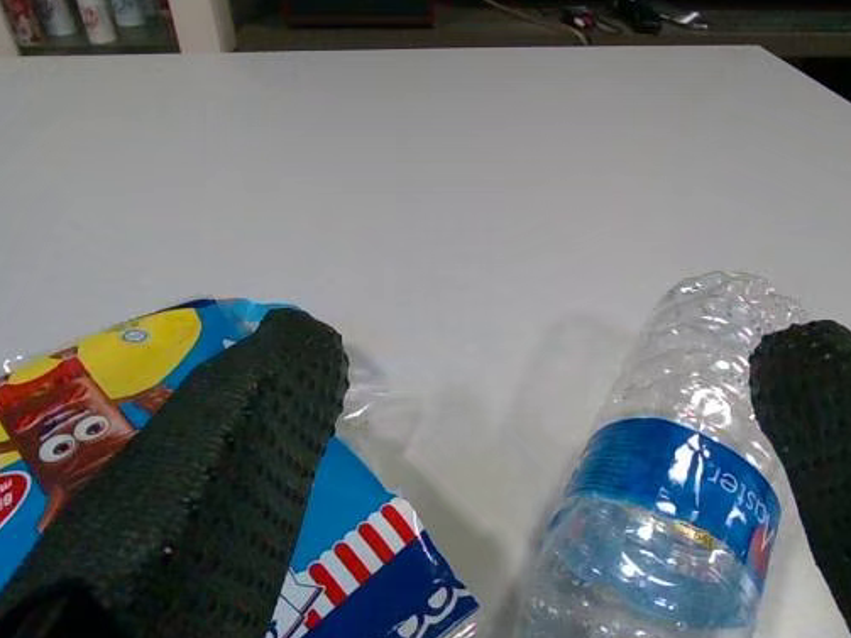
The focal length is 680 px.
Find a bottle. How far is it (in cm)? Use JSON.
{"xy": [645, 586], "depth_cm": 13.4}
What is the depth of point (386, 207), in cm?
35.1
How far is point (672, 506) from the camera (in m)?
0.14
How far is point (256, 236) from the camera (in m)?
0.32
